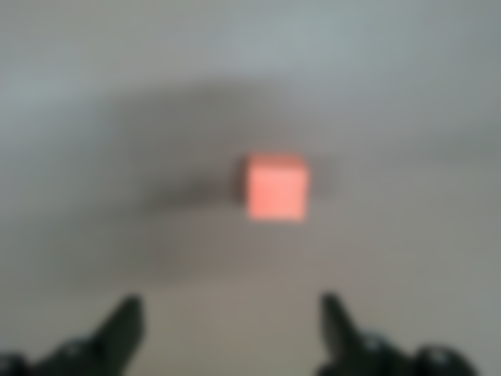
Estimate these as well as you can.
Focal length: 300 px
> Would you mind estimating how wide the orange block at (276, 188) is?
6.3 cm
